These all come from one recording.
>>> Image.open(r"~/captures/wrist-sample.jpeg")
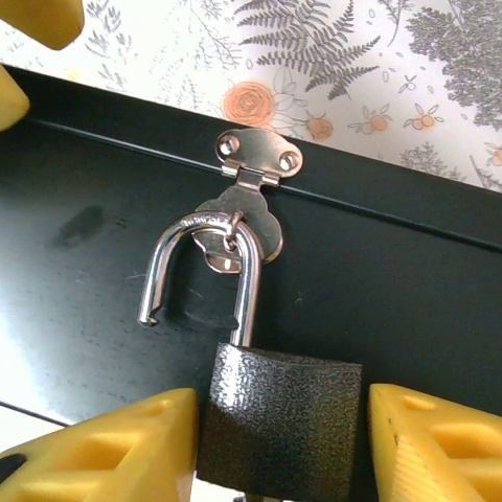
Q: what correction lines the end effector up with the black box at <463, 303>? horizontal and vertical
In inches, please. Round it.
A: right: 2, up: 1
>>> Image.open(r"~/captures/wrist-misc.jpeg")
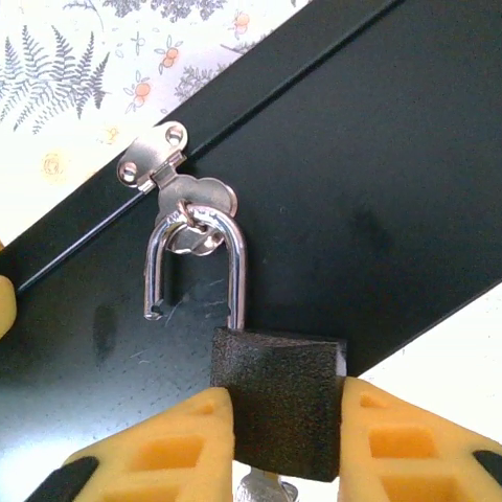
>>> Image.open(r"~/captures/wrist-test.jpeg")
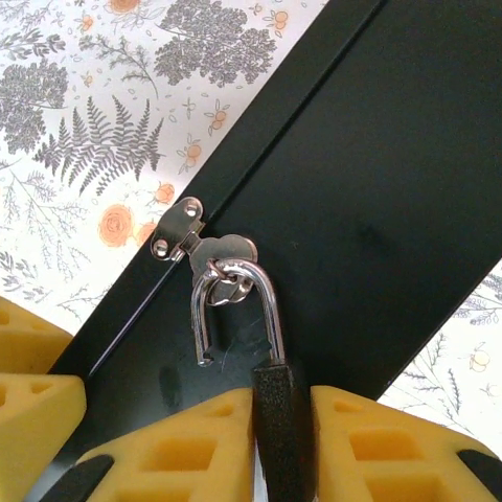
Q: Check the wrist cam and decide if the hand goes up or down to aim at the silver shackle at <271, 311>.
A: up
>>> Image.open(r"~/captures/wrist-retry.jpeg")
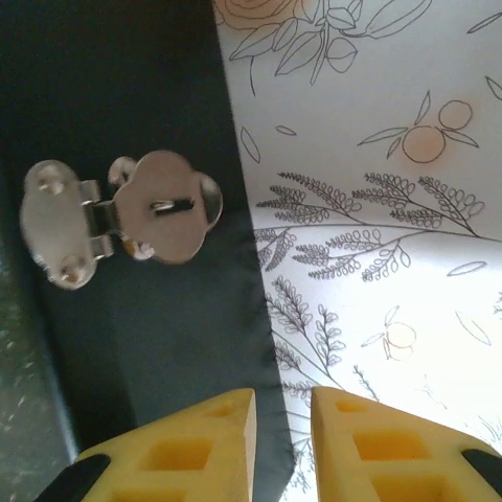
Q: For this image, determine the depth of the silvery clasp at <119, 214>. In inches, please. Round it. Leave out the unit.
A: 3
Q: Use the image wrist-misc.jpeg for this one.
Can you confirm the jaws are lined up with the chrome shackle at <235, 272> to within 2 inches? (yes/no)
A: Yes.
